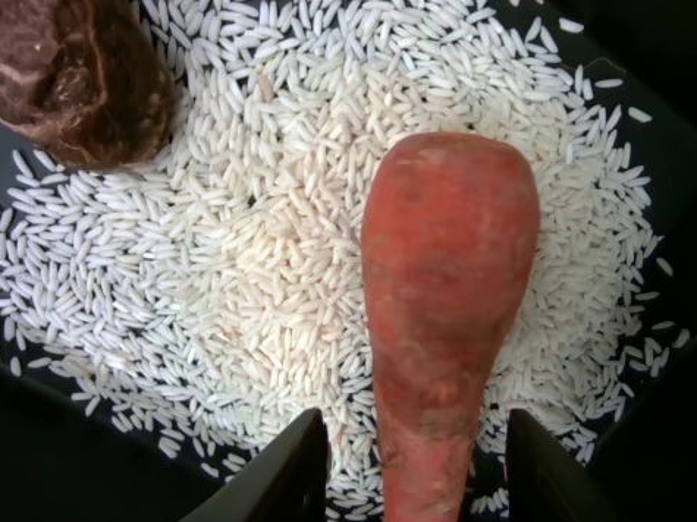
**The carrot @ (x=451, y=229) — how much sideways and how much up or down to line up? A rough figure will do.**
right by 0.01 m, then up by 0.04 m

